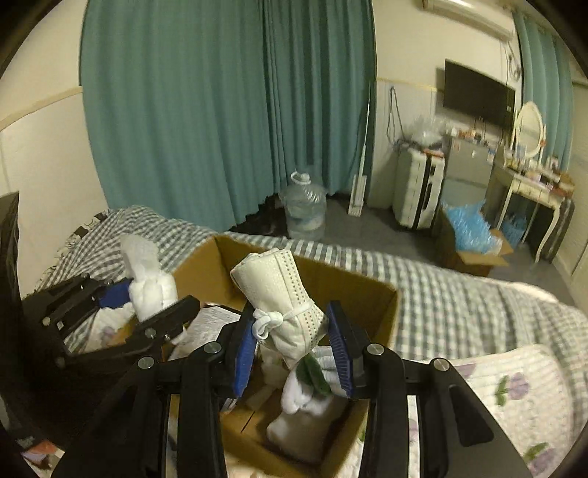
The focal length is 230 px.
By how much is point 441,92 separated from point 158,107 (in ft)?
6.318

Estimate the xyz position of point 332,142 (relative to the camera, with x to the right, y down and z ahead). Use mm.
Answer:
(338, -897, 1782)

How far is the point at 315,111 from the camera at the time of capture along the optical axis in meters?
1.669

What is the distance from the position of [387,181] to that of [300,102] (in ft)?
3.332

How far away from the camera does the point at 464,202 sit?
129.0 centimetres

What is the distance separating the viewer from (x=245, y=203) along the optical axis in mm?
1676

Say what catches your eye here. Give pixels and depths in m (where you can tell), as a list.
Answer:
- string [267,320]
- box [382,313]: 0.217 m
- flowered quilt [515,390]
- water jug [303,213]

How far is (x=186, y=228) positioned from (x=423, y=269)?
506mm

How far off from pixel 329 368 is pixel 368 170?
193.4cm

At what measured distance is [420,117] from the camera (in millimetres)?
1381

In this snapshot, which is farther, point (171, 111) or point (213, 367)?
point (171, 111)

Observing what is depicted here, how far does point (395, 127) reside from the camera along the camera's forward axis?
4.992 ft

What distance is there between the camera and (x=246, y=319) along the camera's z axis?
0.096 metres

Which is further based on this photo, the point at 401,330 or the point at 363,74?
the point at 363,74

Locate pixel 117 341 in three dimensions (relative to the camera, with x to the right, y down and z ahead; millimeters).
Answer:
(-166, 89, 152)

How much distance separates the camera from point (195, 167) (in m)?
1.093

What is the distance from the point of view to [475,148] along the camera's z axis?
107.0 centimetres

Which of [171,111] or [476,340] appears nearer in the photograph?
[476,340]
